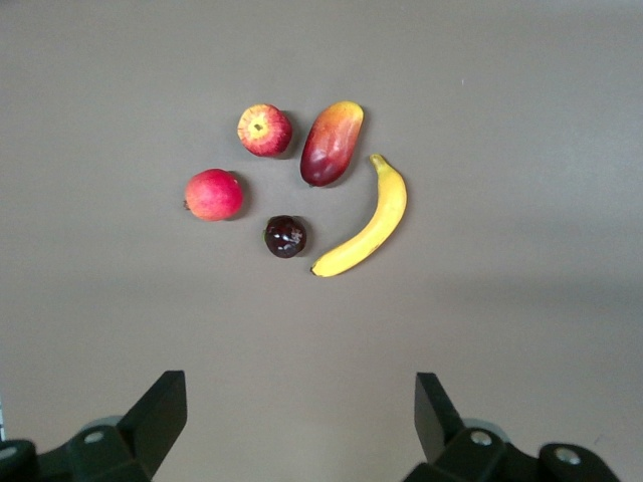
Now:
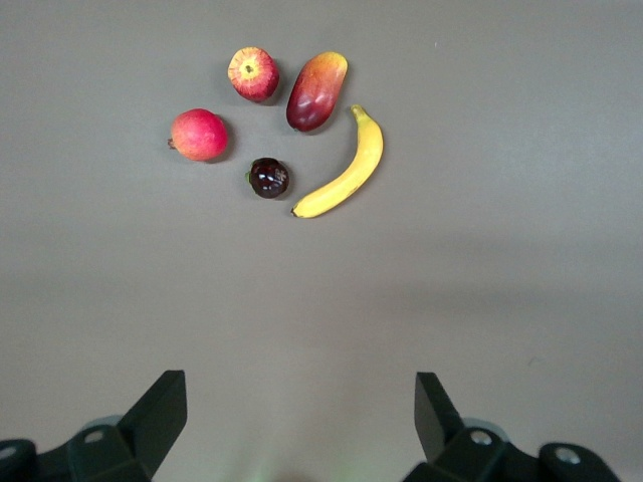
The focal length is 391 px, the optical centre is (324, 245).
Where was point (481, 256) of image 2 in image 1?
[528, 316]
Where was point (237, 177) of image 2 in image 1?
[254, 234]
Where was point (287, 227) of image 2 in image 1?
[306, 286]
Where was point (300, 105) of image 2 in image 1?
[313, 161]
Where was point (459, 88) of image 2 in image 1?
[493, 128]
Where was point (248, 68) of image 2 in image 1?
[257, 127]
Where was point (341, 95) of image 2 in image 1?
[358, 145]
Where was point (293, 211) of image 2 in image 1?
[312, 270]
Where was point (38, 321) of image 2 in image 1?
[76, 376]
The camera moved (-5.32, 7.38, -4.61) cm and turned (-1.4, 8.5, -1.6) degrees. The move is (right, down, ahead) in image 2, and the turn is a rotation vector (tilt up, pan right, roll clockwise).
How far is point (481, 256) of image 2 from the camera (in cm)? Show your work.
Same point in image 1: (528, 316)
Lens distortion: small
Without the rotation = (528, 316) rotated by (1.4, -8.5, 1.6) degrees = (457, 307)
Disparity in y = 307 - 256 = 51 px
Pixels from centre = 307 - 245 = 62 px
Depth = (focal length * move down - pixels from centre * move ahead) / disparity = (391 * 7.38 - 62 * (-4.61)) / 51 = (2885.58 - (-285.82)) / 51 = 3171.4 / 51 = 62.2 cm
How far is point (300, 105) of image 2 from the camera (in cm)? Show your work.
Same point in image 1: (313, 161)
Lens distortion: small
Without the rotation = (313, 161) rotated by (1.4, -8.5, 1.6) degrees = (257, 148)
Disparity in x = 257 - 300 = -43 px
Pixels from centre = 257 - 324 = -67 px
Depth = (focal length * move right - pixels from centre * move ahead) / disparity = (391 * (-5.32) - (-67) * (-4.61)) / (-43) = (-2080.12 - 308.87) / (-43) = -2388.99 / (-43) = 55.6 cm
